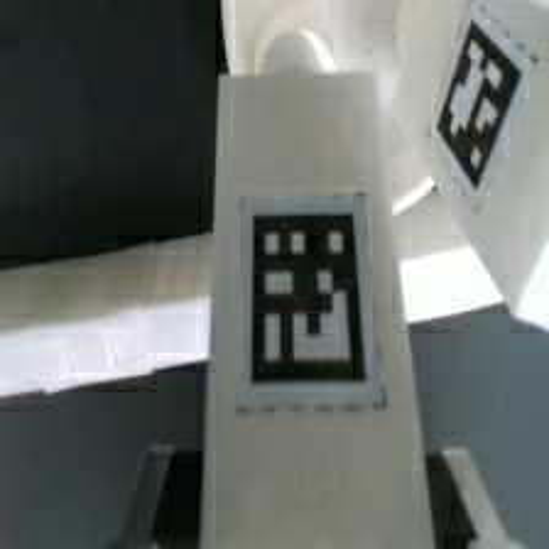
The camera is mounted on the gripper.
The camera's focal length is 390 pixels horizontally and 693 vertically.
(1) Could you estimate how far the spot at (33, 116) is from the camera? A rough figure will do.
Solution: The depth is 17 cm.
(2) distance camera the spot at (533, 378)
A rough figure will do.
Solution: It's roughly 23 cm from the lens.
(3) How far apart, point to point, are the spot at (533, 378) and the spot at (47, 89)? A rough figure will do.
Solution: Around 27 cm.
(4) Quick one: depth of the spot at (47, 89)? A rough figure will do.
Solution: I'd estimate 16 cm.
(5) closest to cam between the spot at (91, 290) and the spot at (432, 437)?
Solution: That would be the spot at (91, 290).
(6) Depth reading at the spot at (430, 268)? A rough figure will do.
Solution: The spot at (430, 268) sits about 17 cm away.
